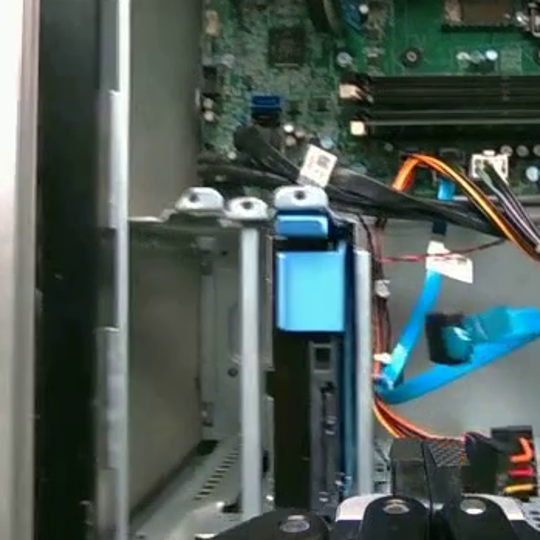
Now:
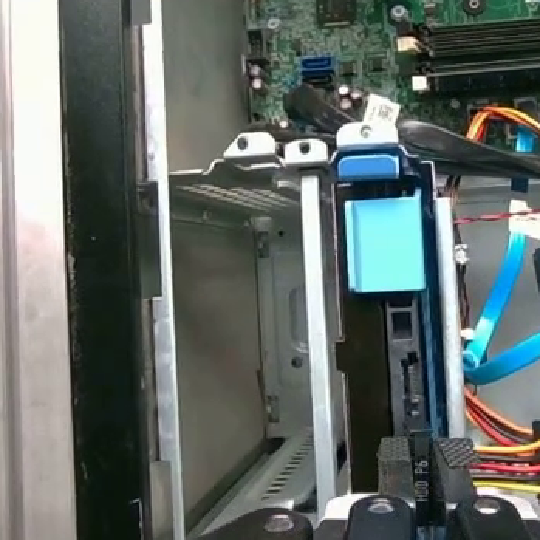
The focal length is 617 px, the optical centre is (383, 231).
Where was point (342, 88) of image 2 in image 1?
[288, 126]
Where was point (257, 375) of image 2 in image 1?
[195, 382]
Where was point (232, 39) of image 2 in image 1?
[188, 71]
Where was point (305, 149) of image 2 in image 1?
[248, 206]
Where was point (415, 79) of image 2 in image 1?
[354, 124]
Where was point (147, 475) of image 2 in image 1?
[96, 480]
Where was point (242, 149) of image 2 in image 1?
[193, 202]
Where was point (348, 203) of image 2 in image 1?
[283, 254]
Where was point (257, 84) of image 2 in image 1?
[209, 116]
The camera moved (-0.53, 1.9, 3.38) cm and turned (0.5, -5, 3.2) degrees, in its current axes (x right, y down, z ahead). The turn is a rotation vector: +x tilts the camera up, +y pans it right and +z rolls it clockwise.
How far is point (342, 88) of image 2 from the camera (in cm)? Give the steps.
Match in image 1: (288, 126)
Lens distortion: small
Without the rotation = (288, 126) rotated by (-0.5, 5, -3.2) degrees = (337, 136)
Parallax in y = 136 − 88 = 48 px
Pixels from centre = 136 − 231 = -95 px
Depth = (focal length × move down − pixels from centre × move ahead) ÷ parallax = (617 × 1.9 − (-95) × 3.38) ÷ 48 = (1172.3 − (-321.1)) ÷ 48 = 1493.4 ÷ 48 = 31.1 cm
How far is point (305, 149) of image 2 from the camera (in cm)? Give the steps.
Match in image 1: (248, 206)
Lens distortion: small
Without the rotation = (248, 206) rotated by (-0.5, 5, -3.2) degrees = (302, 218)
Parallax in y = 218 − 149 = 69 px
Pixels from centre = 218 − 231 = -13 px
Depth = (focal length × move down − pixels from centre × move ahead) ÷ parallax = (617 × 1.9 − (-13) × 3.38) ÷ 69 = (1172.3 − (-43.94)) ÷ 69 = 1216.24 ÷ 69 = 17.6 cm
